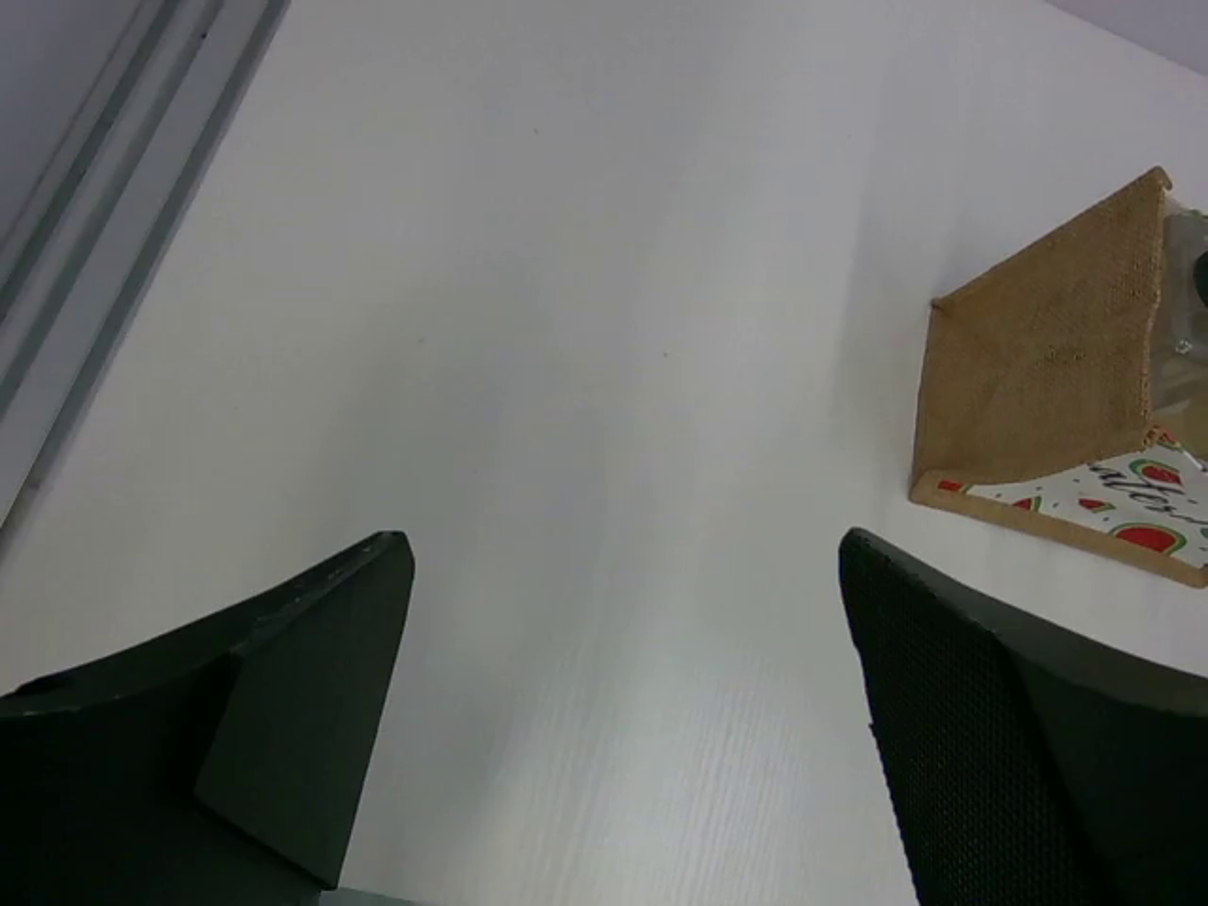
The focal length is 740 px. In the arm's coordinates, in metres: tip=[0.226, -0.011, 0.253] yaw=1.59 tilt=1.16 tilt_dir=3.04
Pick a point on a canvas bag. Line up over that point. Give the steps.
Canvas bag: pixel (1039, 438)
Where the gripper would land: (505, 618)
Error right in the image ≈ 0.246 m
Error up in the image ≈ 0.081 m
Image right, in the arm's axes = (cos(yaw), sin(yaw)) = (cos(1.59), sin(1.59)) = (-0.019, 1.000)
Image up, in the arm's axes = (-sin(yaw), cos(yaw)) = (-1.000, -0.019)
Move = error right · image right + error up · image up = 0.246 · (-0.019, 1.000) + 0.081 · (-1.000, -0.019) = (-0.086, 0.244) m
Goal = tip + move = (0.226, -0.011) + (-0.086, 0.244) = (0.140, 0.233) m
Distance to move = √((-0.086)² + 0.244²) = 0.259 m
Lined up before the move (within 0.02 m)? 0.259 ≥ 0.02, so no
